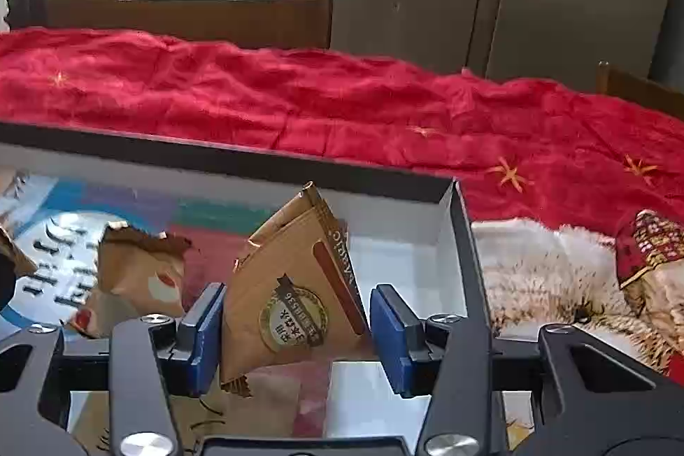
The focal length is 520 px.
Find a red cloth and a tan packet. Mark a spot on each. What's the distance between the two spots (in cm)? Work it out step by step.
Red cloth: at (540, 150), depth ≈ 34.2 cm
Tan packet: at (291, 304), depth ≈ 11.9 cm
Difference across the image ≈ 17.7 cm
Depth difference = 34.2 - 11.9 = 22.3 cm
Total distance = sqrt(difference across the image^2 + depth difference^2) = sqrt(17.7^2 + 22.3^2) = 28.5 cm
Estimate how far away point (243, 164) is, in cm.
24.8
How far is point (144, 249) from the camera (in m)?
0.158
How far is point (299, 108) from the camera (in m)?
0.379
